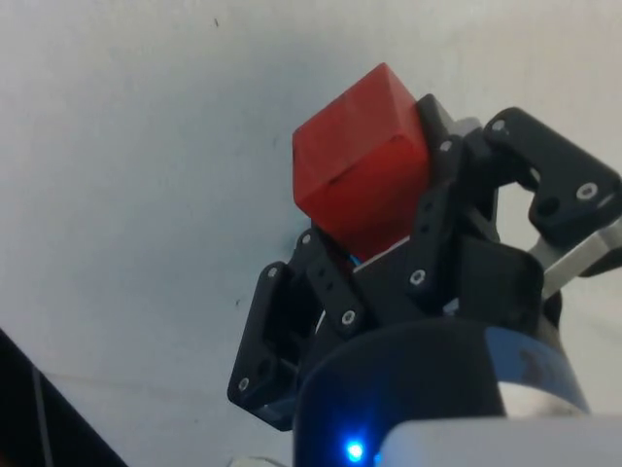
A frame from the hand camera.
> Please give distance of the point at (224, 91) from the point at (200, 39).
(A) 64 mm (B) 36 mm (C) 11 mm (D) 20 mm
(B) 36 mm
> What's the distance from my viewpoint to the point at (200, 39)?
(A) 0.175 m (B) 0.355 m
(B) 0.355 m
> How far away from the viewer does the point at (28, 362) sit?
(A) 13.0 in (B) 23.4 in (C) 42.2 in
(B) 23.4 in
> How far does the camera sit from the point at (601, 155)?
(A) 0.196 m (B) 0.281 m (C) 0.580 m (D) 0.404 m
(D) 0.404 m
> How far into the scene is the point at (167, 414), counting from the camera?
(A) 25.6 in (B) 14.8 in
(A) 25.6 in
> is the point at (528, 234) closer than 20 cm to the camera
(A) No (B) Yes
(A) No
